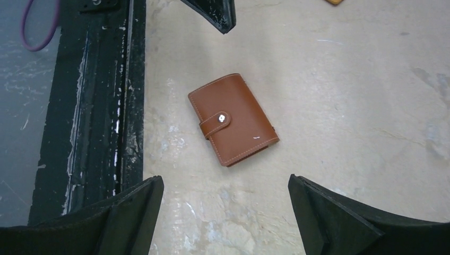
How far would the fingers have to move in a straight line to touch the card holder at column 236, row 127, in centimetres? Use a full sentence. The separation between the fingertips and the card holder at column 236, row 127 measures 13.5 centimetres.
